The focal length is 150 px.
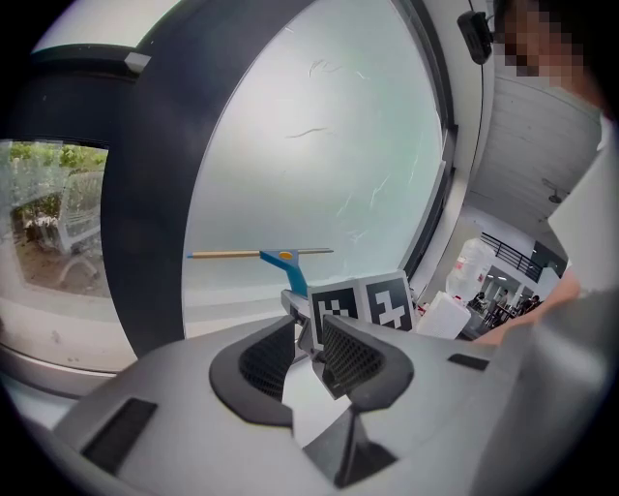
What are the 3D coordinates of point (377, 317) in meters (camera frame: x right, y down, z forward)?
(0.059, 0.060, 0.108)

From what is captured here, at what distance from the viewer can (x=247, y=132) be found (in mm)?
186

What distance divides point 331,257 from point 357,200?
0.20 metres

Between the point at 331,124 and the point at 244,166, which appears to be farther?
the point at 331,124

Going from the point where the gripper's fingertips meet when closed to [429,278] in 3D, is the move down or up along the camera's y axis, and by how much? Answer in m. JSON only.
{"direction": "down", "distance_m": 0.432}

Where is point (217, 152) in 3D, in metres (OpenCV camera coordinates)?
(-0.133, -0.138, 0.176)

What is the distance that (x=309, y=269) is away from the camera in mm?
427

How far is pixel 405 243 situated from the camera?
3.673ft

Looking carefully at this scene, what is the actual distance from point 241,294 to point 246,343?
28.1 centimetres

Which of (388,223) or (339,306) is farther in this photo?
(388,223)

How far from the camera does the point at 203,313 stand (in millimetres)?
270

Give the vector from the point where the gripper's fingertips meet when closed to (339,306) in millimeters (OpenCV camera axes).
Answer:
(20, -1, 9)

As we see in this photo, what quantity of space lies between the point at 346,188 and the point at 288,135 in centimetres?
21.1

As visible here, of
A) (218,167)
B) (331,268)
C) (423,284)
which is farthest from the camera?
(423,284)

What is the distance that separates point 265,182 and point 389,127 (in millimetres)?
474

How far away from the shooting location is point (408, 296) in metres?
0.13

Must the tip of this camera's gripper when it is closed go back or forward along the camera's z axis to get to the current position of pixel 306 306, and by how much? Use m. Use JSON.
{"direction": "forward", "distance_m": 0.079}

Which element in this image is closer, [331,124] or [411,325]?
[411,325]

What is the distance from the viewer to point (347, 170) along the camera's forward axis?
350mm

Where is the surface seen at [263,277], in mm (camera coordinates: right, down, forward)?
(-102, 75, 332)

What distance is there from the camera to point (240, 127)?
0.18 meters

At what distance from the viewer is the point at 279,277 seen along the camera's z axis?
365 millimetres

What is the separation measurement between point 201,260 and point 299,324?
0.20m

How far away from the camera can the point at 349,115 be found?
0.28 metres

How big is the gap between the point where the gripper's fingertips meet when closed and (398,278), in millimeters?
87

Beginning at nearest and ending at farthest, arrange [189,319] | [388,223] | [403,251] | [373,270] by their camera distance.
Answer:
[189,319] < [388,223] < [373,270] < [403,251]
